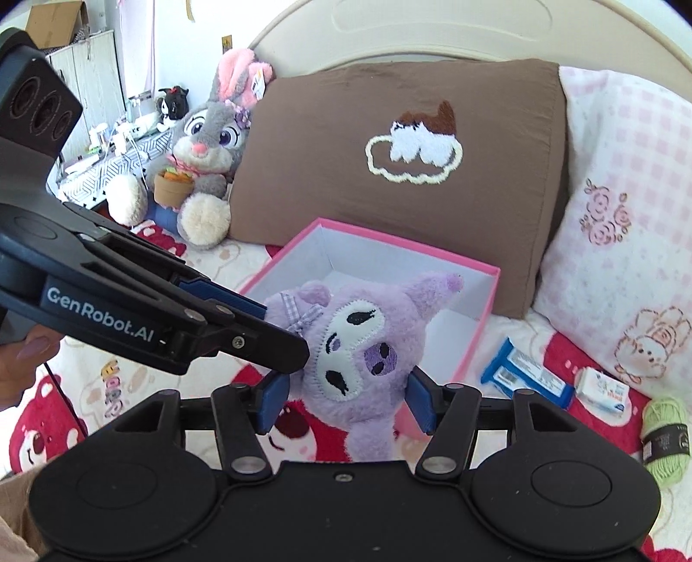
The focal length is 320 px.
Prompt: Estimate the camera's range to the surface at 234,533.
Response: roughly 0.038 m

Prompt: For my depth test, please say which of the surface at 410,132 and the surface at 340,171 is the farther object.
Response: the surface at 340,171

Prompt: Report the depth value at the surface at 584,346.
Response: roughly 0.364 m

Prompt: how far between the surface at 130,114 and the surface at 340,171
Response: roughly 1.334 m

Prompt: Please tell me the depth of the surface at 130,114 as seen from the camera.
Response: roughly 1.080 m

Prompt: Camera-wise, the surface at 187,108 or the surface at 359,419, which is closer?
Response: the surface at 359,419

